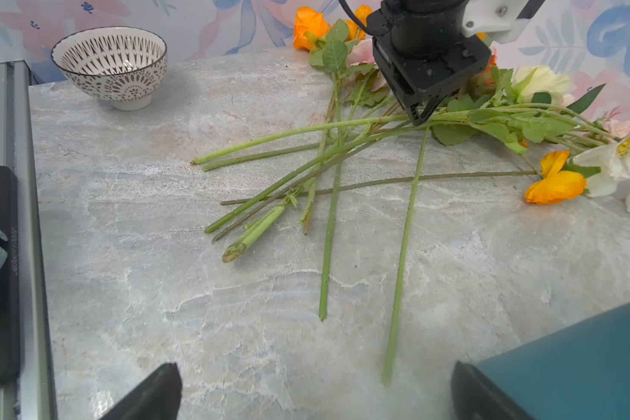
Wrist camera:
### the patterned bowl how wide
115 mm.

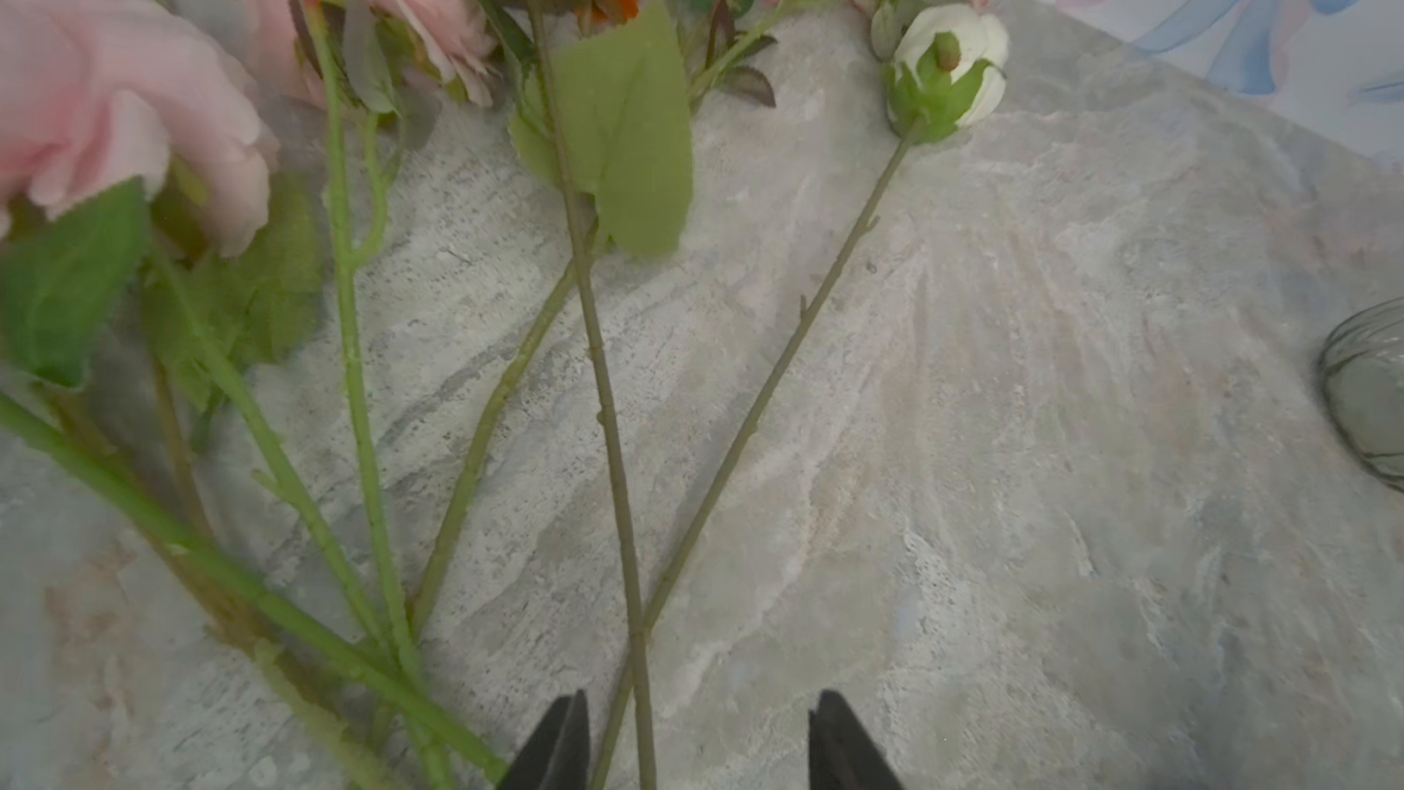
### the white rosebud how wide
54 mm.

